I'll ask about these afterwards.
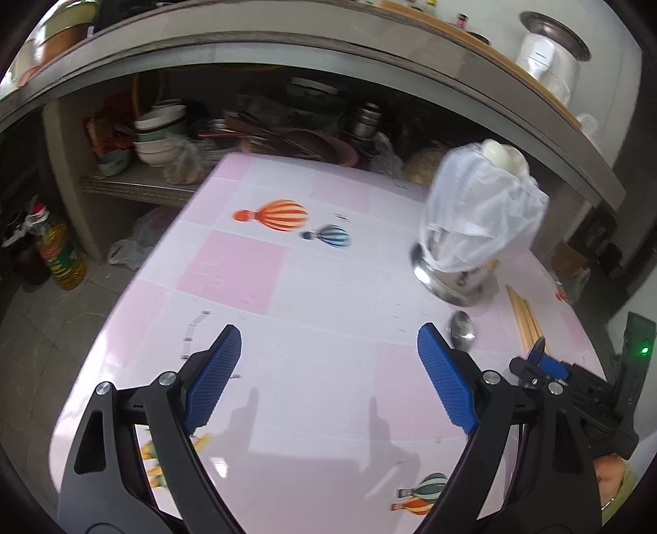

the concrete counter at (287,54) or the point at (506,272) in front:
the concrete counter at (287,54)
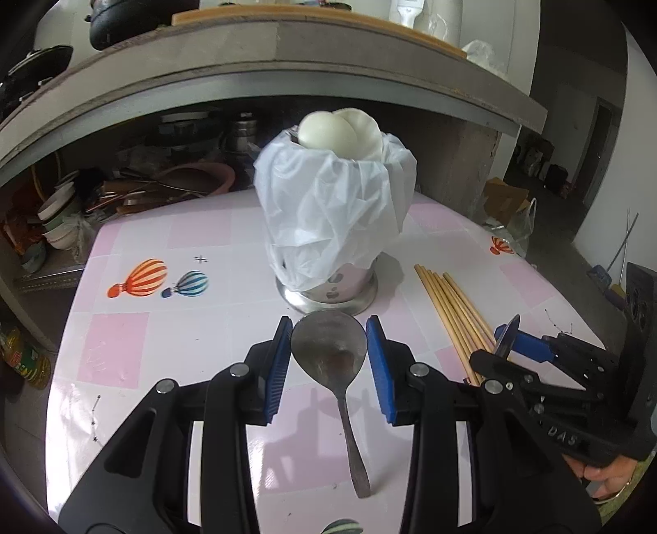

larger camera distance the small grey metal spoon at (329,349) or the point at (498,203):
the point at (498,203)
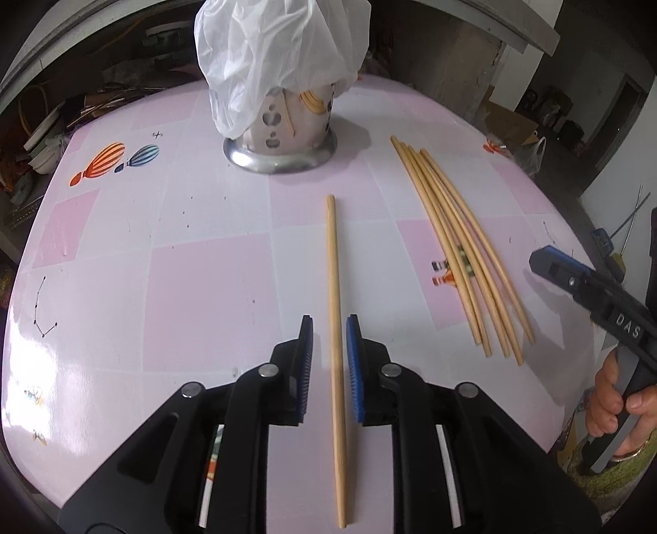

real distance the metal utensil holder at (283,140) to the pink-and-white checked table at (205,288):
13.6 centimeters
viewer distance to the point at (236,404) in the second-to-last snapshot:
6.3 centimeters
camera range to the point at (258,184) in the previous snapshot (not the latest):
19.3 centimeters
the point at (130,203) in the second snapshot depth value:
39.6 centimeters
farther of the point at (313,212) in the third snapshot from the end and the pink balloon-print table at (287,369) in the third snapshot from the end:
the point at (313,212) in the third snapshot from the end
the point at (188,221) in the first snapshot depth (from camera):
28.0 centimeters
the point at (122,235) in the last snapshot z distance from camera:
16.3 centimeters
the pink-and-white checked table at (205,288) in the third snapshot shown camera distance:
15.5 centimeters
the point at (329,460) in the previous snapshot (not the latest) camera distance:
15.4 centimeters
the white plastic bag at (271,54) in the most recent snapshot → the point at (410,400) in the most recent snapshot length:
18.2 centimeters
